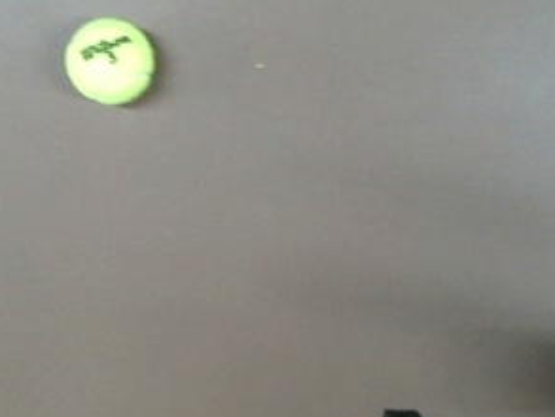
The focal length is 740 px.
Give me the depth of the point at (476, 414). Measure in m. ~0.694 meters
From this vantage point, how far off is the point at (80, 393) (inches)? ~26.4 inches
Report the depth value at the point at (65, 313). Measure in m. ~0.654 meters
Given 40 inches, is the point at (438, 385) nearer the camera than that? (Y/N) Y
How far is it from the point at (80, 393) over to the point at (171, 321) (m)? ~0.110 meters
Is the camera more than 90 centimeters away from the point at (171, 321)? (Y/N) N
